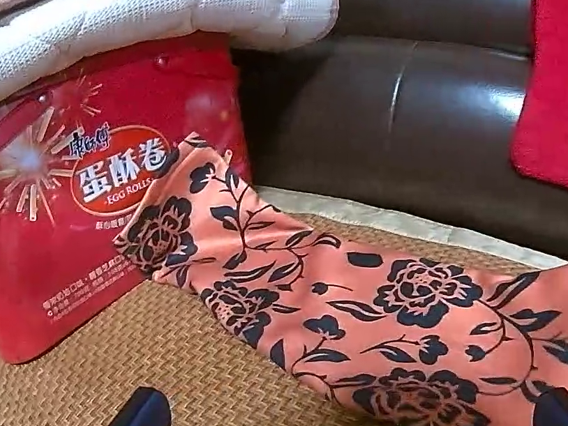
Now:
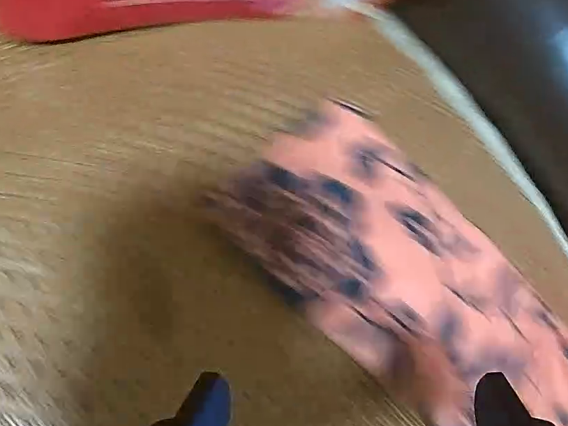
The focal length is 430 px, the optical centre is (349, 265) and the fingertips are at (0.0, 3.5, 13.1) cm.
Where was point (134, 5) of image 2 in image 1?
[72, 310]
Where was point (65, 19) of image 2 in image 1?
[38, 339]
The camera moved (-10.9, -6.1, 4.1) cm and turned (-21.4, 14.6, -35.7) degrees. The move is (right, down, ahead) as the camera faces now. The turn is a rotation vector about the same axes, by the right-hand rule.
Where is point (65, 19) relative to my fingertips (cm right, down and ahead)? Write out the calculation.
Match in image 1: (38, 339)
Lens distortion: too large to triangulate
Depth: about 16.7 cm
Right of the camera: about -15.5 cm
Down from the camera: about -13.4 cm
Offset = (right, down, depth) - fingertips = (-15.5, -13.4, 16.7) - (0.0, 3.5, 13.1) = (-15.5, -16.9, 3.6) cm
Would the fingertips close on that exact spot? no
